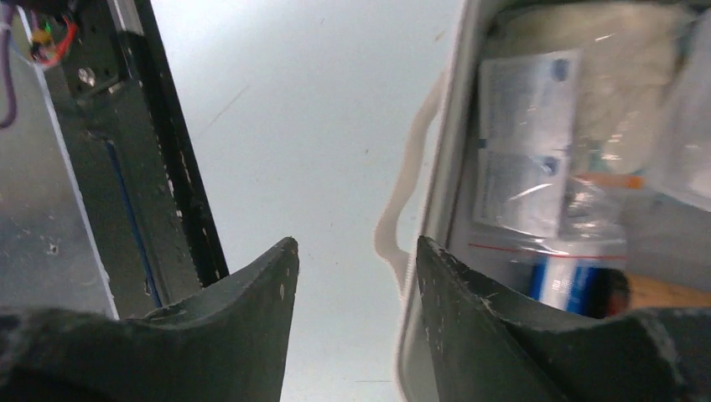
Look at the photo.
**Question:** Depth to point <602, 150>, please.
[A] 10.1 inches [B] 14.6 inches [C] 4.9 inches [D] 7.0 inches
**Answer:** D

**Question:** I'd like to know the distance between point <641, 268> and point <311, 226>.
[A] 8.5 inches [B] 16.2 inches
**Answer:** A

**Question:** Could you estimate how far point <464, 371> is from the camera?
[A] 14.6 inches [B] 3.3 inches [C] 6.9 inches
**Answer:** B

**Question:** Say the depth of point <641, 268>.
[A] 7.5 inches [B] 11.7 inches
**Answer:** A

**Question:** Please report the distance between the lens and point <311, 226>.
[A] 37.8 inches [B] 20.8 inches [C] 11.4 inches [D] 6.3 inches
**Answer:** C

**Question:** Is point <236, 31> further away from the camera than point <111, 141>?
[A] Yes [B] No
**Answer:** B

